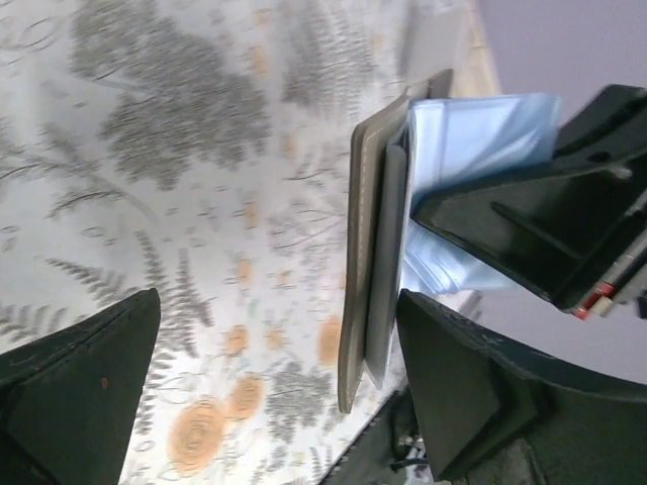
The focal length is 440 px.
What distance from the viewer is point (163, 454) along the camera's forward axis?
0.22 m

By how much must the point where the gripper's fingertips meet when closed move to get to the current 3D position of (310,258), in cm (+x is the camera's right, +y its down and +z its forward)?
(0.5, -0.8, 18.1)

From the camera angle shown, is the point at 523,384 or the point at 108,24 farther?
the point at 108,24

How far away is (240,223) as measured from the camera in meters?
0.26

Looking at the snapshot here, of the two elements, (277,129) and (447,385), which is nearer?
(447,385)

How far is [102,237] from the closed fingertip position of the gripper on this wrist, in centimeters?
9.3

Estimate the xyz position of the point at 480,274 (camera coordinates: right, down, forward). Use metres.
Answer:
(0.077, 0.016, 0.223)

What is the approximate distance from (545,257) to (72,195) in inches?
8.34

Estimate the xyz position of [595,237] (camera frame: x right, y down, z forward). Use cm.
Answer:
(11.9, -0.2, 20.1)

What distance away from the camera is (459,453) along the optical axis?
10.1 centimetres

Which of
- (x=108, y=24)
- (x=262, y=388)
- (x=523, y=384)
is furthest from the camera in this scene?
(x=262, y=388)

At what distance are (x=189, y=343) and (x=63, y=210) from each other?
97 mm

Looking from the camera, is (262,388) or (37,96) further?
(262,388)

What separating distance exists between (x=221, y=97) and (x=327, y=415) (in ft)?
0.85

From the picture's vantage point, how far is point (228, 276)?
25.4 centimetres

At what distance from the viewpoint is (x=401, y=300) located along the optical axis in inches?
5.84

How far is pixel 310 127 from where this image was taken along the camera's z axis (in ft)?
1.06

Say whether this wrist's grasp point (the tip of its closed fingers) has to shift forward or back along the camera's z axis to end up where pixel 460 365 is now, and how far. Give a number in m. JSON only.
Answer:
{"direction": "back", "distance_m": 0.048}

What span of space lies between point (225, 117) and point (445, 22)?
0.32 meters

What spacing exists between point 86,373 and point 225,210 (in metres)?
0.17

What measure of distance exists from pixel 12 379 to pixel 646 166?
9.08 inches

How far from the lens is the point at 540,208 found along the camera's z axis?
0.20m

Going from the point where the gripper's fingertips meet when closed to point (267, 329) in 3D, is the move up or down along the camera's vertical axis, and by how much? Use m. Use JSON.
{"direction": "down", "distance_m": 0.038}

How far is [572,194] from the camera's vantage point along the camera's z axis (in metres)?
0.20

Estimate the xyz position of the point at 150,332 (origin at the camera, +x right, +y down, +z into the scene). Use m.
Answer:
(-0.056, 0.029, 0.134)

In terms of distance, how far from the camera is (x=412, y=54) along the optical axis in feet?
1.56

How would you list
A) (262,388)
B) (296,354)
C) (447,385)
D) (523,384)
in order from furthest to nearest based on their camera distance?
(296,354) → (262,388) → (447,385) → (523,384)
